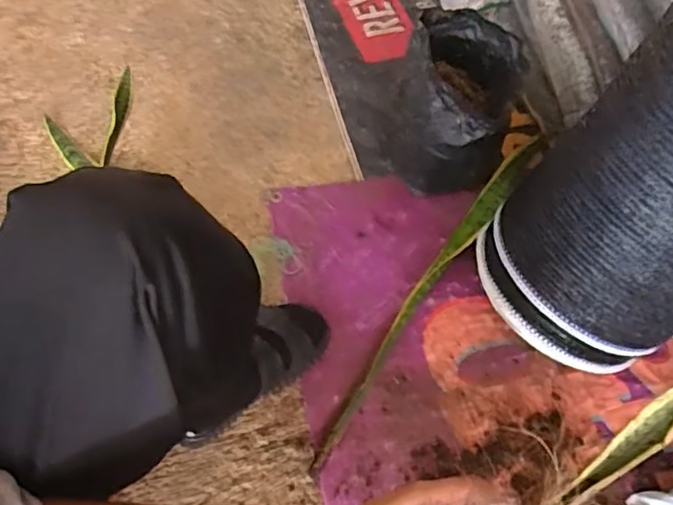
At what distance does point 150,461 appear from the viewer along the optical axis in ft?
1.34

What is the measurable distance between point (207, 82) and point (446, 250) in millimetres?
482

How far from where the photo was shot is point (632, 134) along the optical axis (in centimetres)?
61.7

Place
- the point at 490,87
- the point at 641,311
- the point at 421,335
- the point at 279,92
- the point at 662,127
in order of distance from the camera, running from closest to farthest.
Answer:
the point at 662,127 < the point at 641,311 < the point at 421,335 < the point at 490,87 < the point at 279,92

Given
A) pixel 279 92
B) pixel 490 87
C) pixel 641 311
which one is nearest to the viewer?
pixel 641 311

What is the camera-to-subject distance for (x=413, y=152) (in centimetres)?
86.2

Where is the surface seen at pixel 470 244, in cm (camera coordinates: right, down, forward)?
(19.3, -1.2, 87.8)

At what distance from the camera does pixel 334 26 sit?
3.535 ft

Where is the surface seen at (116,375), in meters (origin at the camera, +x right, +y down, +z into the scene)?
(-0.133, 0.074, 0.356)

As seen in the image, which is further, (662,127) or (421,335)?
(421,335)

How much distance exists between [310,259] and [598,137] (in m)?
0.40

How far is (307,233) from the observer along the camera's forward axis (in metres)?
0.87

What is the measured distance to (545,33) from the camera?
1.00 m

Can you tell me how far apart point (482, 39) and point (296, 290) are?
46.1 cm

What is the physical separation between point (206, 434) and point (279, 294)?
0.21 meters

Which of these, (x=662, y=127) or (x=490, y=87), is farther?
(x=490, y=87)

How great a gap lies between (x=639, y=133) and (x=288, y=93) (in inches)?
22.42

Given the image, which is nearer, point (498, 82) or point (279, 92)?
point (498, 82)

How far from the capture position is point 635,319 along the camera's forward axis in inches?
27.24

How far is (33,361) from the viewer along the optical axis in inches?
13.36

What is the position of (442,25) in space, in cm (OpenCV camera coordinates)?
(15.7, -33.6, 89.7)

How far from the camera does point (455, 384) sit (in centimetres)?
80.7

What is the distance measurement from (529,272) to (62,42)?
33.20 inches
